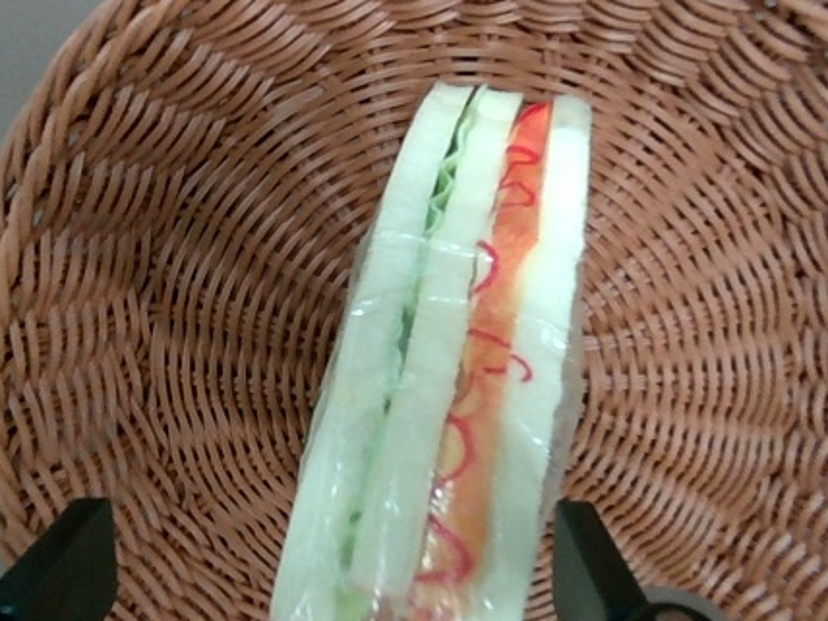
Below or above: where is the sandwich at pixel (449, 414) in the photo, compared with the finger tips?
In the photo, the sandwich at pixel (449, 414) is above the finger tips.
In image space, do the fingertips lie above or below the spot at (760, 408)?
The fingertips appear below the spot at (760, 408) in the picture.
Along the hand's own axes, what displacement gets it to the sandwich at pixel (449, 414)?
The fingertips need to go 0.023 metres right, 0.024 metres up and 0.004 metres back.
